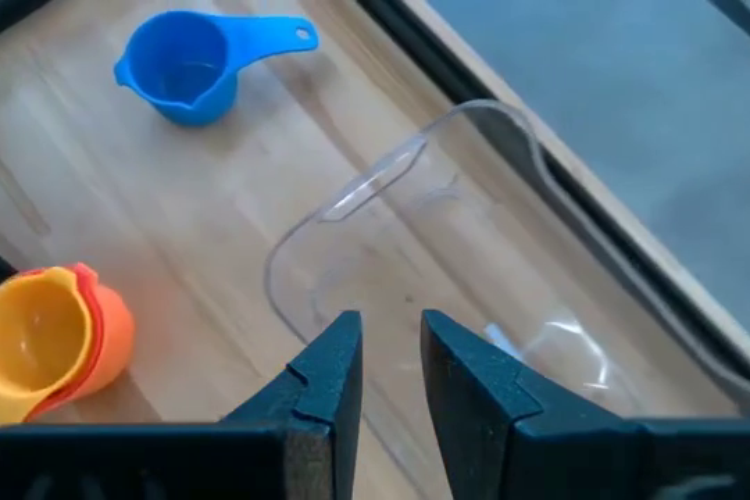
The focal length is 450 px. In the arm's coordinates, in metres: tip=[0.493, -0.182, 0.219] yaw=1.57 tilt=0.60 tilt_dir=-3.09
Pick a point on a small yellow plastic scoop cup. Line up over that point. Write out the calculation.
Small yellow plastic scoop cup: at (31, 320)
Going straight down, the gripper lands at: (378, 352)
Error right in the image ≈ -0.222 m
Error up in the image ≈ 0.017 m
Image right, in the arm's axes = (cos(yaw), sin(yaw)) = (cos(1.57), sin(1.57)) = (0.001, 1.000)
Image up, in the arm's axes = (-sin(yaw), cos(yaw)) = (-1.000, 0.001)
Move = error right * image right + error up * image up = -0.222 * (0.001, 1.000) + 0.017 * (-1.000, 0.001) = (-0.017, -0.222) m
Target = tip + move = (0.493, -0.182) + (-0.017, -0.222) = (0.476, -0.404) m
Length of the move = sqrt((-0.017)^2 + (-0.222)^2) = 0.223 m
Lined up before moving (within 0.02 m)? 0.223 >= 0.02, so no
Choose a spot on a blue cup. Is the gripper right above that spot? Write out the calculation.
Blue cup: at (192, 47)
Going straight down, the gripper lands at: (378, 352)
Error right in the image ≈ -0.142 m
Error up in the image ≈ 0.227 m
Image right, in the arm's axes = (cos(yaw), sin(yaw)) = (cos(1.57), sin(1.57)) = (0.001, 1.000)
Image up, in the arm's axes = (-sin(yaw), cos(yaw)) = (-1.000, 0.001)
Move = error right * image right + error up * image up = -0.142 * (0.001, 1.000) + 0.227 * (-1.000, 0.001) = (-0.227, -0.142) m
Target = tip + move = (0.493, -0.182) + (-0.227, -0.142) = (0.266, -0.324) m
Length of the move = sqrt((-0.227)^2 + (-0.142)^2) = 0.268 m
Lined up (within 0.02 m)? 0.268 >= 0.02, so no
